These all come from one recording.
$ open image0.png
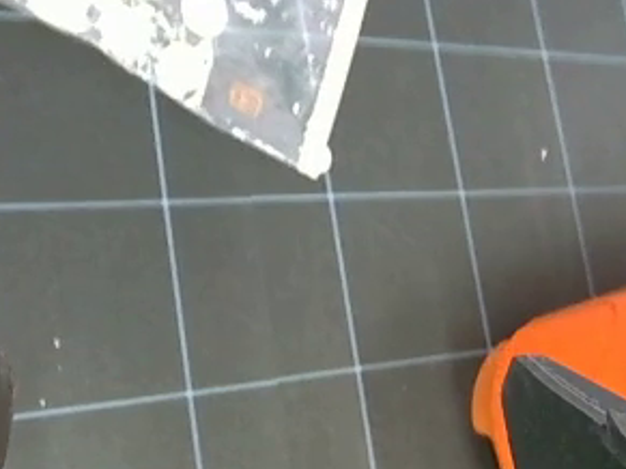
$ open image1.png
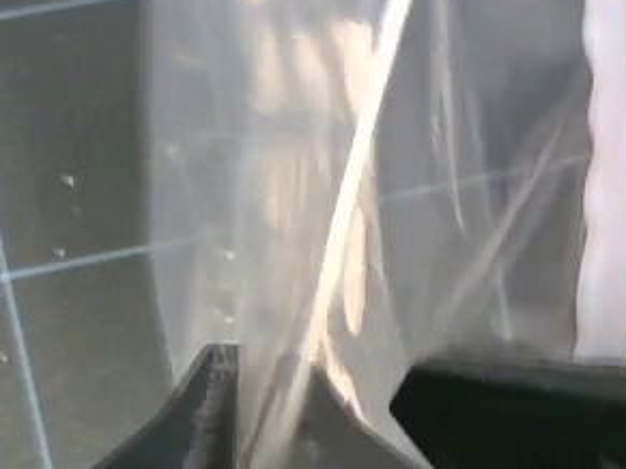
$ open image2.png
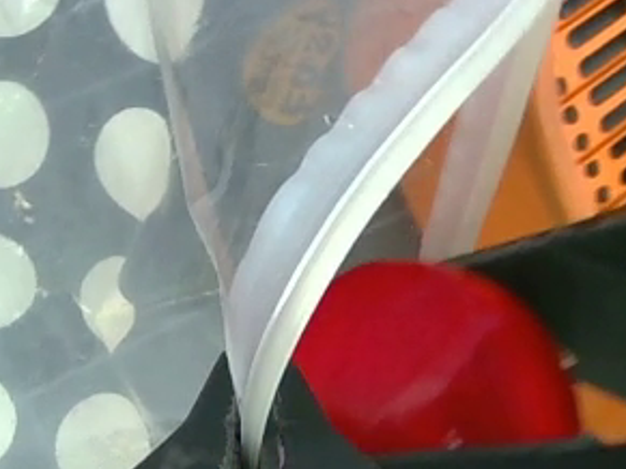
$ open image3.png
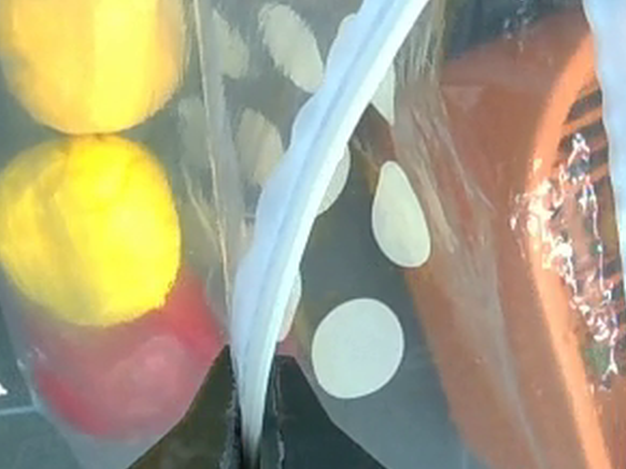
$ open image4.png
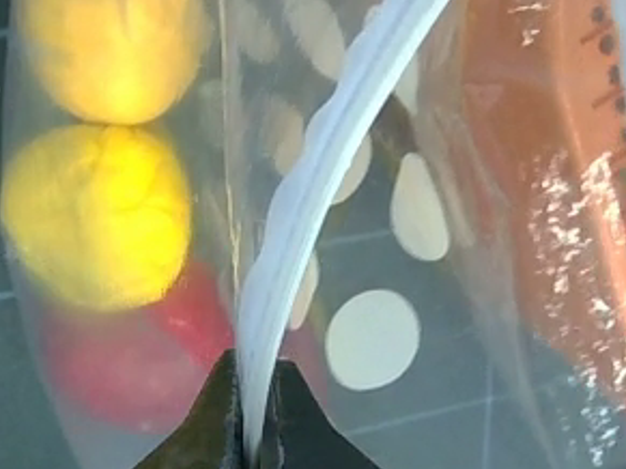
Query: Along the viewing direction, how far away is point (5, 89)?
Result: ~33.3 cm
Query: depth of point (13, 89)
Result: ~33.3 cm
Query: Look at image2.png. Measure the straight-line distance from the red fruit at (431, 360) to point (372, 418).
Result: ~1.6 cm
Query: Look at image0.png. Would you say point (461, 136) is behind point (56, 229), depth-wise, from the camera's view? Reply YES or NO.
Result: YES
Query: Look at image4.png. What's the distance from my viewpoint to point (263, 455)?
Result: ~9.9 cm
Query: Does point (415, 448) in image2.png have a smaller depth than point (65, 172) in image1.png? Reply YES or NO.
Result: YES
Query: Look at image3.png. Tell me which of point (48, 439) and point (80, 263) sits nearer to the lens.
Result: point (80, 263)
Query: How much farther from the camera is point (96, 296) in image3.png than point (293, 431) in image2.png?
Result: 10.0 cm
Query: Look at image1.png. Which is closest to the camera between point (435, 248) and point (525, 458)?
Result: point (525, 458)
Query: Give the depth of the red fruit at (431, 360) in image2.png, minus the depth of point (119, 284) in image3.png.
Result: -4.2 cm
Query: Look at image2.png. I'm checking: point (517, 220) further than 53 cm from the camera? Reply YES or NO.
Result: NO
